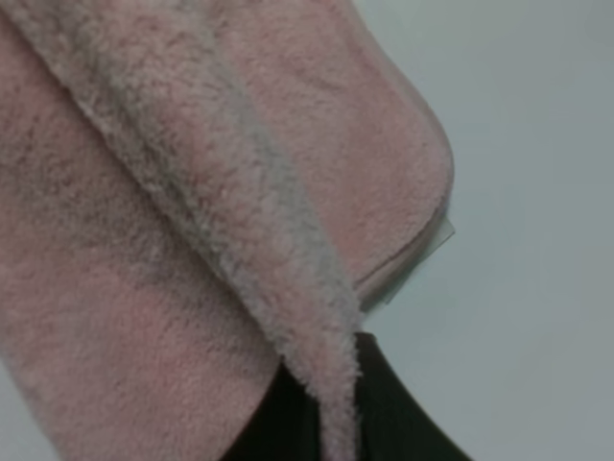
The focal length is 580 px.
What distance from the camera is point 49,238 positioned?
16.7 cm

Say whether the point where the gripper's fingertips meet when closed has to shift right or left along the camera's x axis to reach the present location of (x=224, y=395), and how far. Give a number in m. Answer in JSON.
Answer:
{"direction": "left", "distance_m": 0.027}

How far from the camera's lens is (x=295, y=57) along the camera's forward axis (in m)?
0.201

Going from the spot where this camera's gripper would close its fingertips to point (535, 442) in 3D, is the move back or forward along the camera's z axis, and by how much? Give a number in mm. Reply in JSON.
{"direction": "back", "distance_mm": 40}

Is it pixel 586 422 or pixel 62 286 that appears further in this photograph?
pixel 586 422

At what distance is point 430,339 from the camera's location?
0.692 ft

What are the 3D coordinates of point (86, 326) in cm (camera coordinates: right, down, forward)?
(-6.1, 2.6, 16.5)

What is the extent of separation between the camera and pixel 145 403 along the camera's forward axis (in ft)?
0.532

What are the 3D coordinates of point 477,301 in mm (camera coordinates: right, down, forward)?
(65, 25, 218)

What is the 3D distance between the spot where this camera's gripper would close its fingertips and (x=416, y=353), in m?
0.097

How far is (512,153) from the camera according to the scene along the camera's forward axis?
0.742 ft

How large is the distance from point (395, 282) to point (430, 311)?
18 millimetres

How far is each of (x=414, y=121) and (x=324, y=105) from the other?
0.033 metres

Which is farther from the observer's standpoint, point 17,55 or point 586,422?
point 586,422

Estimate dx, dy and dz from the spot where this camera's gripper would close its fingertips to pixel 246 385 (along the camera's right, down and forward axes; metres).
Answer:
(-0.021, 0.012, 0.044)

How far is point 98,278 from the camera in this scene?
167 mm

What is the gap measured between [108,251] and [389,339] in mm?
101

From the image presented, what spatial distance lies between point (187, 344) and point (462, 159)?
0.406ft

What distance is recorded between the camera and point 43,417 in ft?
0.546

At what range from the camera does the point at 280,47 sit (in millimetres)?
201

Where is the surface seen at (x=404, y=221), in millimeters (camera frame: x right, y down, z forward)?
(35, -4, 203)

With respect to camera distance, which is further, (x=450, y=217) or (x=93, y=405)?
(x=450, y=217)

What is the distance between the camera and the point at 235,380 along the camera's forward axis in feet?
0.538

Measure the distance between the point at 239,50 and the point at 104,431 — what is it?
127 millimetres

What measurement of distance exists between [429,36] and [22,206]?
15.6 centimetres
